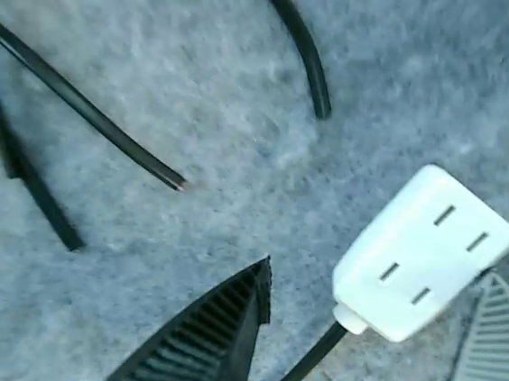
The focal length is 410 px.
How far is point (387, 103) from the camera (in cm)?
14.6
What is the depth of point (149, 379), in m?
0.084
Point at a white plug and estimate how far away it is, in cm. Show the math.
Position in the image: (390, 285)
Endpoints: (351, 332), (476, 197)
Size in pixels = √((476 - 351)² + (332 - 197)²) = 184 px
Real size ≈ 6.5 cm
Distance from the camera = focal length · real size / size in pixels = 410 · 6.5 / 184 = 14.5 cm
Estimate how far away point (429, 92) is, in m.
0.143
